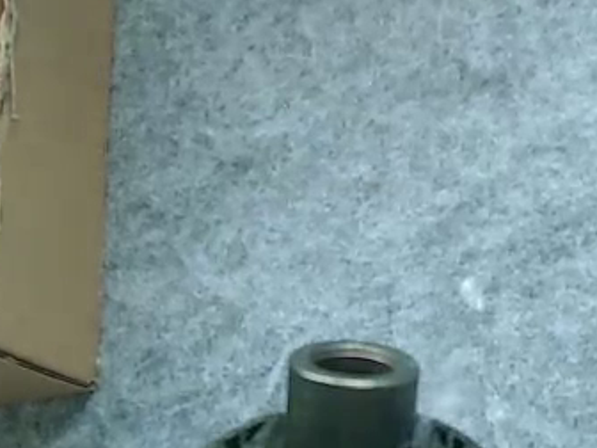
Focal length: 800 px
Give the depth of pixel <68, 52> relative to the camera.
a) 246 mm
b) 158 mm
a)

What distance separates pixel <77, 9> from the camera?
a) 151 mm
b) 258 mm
b)

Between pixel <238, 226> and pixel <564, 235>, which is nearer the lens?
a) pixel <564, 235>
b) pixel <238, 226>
a)

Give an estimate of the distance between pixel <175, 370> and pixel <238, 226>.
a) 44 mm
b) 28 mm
a)

